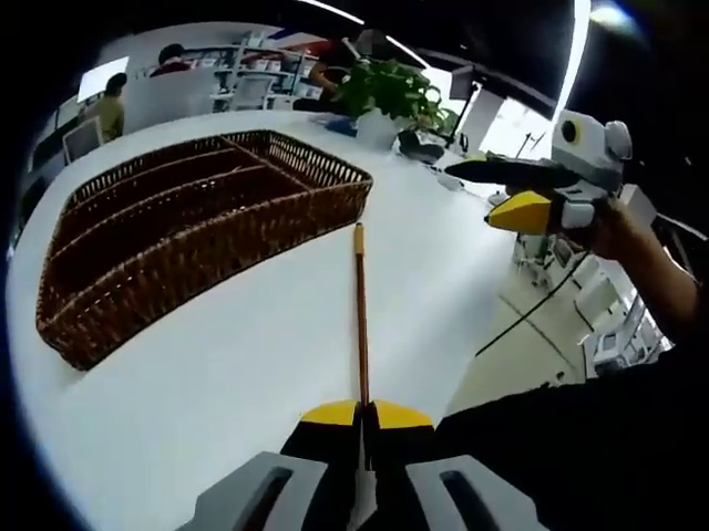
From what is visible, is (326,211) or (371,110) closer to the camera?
(326,211)

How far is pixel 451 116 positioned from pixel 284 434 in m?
2.418

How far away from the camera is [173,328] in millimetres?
119

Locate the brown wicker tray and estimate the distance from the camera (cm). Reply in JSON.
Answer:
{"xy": [188, 221], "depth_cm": 17.1}

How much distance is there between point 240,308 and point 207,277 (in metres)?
0.034

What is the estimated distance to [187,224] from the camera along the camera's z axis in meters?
0.171

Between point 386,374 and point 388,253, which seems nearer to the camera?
point 386,374

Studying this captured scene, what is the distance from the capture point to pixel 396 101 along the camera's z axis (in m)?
0.513

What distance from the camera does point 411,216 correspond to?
0.341m

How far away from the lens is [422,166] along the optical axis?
0.637 m

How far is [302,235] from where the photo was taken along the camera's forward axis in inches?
8.08

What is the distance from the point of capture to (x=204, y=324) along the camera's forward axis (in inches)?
5.19

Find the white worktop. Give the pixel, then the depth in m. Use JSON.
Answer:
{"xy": [222, 365], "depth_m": 0.120}

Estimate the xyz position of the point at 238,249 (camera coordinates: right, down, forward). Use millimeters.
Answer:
(-95, -27, 153)

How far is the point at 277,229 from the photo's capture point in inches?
6.88

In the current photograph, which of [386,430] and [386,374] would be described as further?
[386,374]

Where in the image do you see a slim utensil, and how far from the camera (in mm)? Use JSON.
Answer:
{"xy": [360, 315], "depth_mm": 173}

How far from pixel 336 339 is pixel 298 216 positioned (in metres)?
0.105

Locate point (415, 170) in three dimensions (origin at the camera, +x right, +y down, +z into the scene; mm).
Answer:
(129, -306, 562)

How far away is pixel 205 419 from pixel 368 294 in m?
0.159
